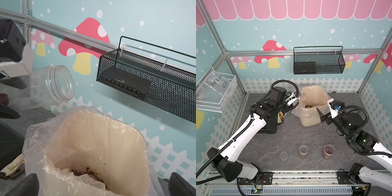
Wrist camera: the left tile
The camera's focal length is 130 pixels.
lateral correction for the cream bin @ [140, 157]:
right
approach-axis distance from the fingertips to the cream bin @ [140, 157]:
16.7 centimetres
